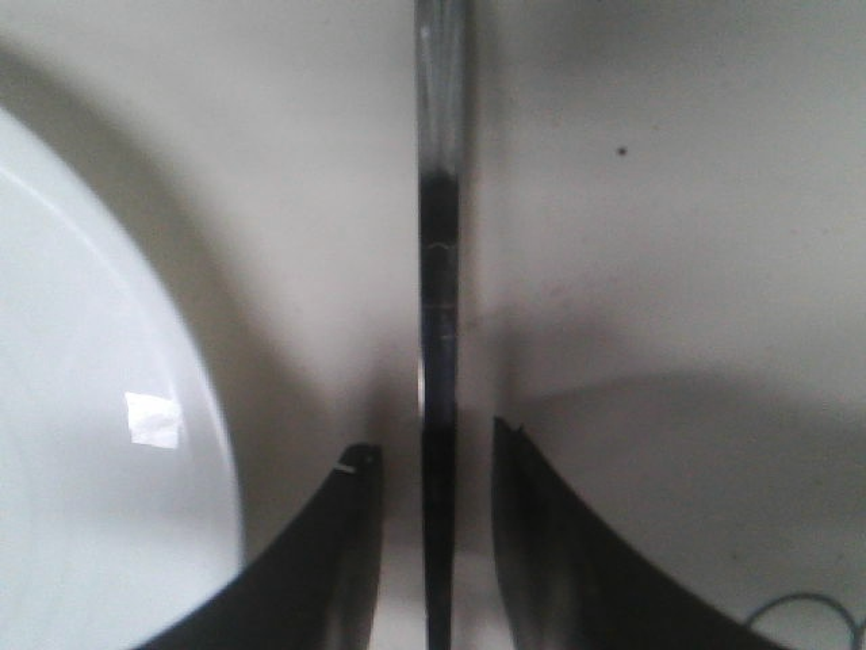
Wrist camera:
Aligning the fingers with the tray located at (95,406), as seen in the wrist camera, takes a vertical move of 11 millimetres up.
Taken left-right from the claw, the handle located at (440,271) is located 1 millimetre left.
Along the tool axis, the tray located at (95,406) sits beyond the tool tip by 11 millimetres.
